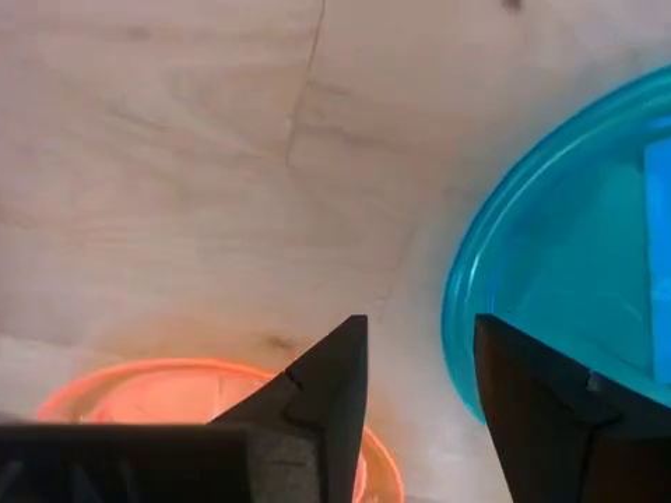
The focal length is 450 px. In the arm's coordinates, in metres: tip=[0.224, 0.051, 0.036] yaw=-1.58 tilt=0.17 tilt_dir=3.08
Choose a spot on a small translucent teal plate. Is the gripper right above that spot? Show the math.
Small translucent teal plate: pixel (639, 252)
Going straight down, the gripper lands at: (410, 250)
Offset right in the image ≈ 0.072 m
Offset up in the image ≈ 0.003 m
Image right, in the arm's axes = (cos(yaw), sin(yaw)) = (cos(-1.58), sin(-1.58)) = (-0.009, -1.000)
Image up, in the arm's axes = (-sin(yaw), cos(yaw)) = (1.000, -0.009)
Move = offset right * image right + offset up * image up = 0.072 * (-0.009, -1.000) + 0.003 * (1.000, -0.009) = (0.002, -0.072) m
Target = tip + move = (0.224, 0.051) + (0.002, -0.072) = (0.226, -0.021) m
Length of the move = sqrt(0.002^2 + (-0.072)^2) = 0.072 m
Lined up (within 0.02 m)? 0.072 >= 0.02, so no
